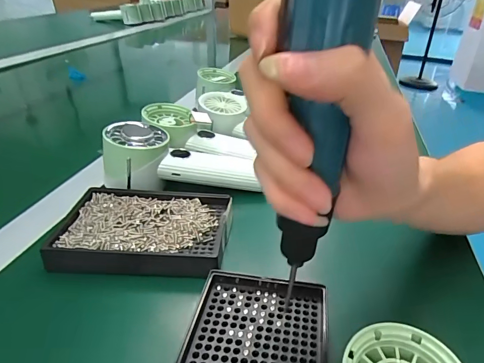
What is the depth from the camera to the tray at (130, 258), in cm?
31.3
